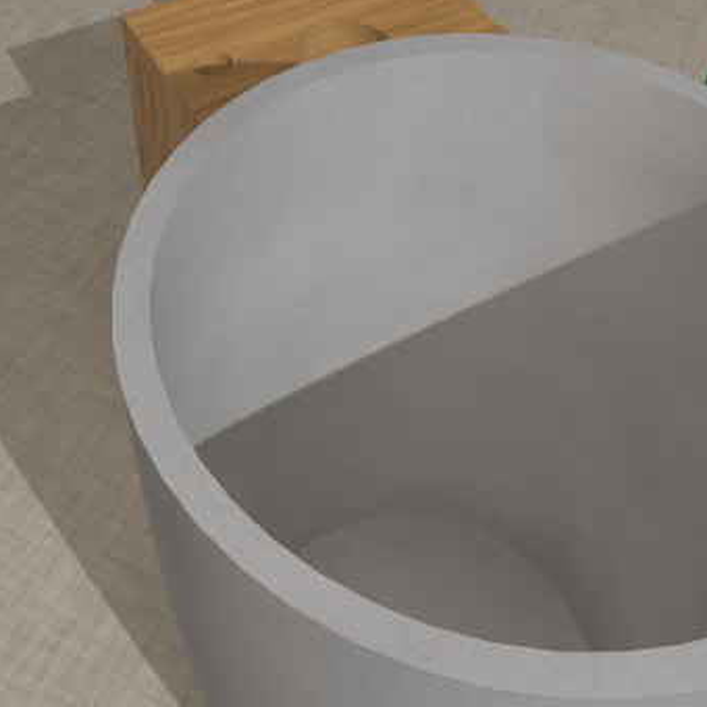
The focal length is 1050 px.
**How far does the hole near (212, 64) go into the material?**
0.5 centimetres

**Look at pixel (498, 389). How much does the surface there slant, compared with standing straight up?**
4°

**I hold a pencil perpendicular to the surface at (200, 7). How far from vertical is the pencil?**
0°

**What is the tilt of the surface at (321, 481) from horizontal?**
84°

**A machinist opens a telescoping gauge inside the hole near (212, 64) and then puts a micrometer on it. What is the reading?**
0.8 centimetres

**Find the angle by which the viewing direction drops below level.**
53°

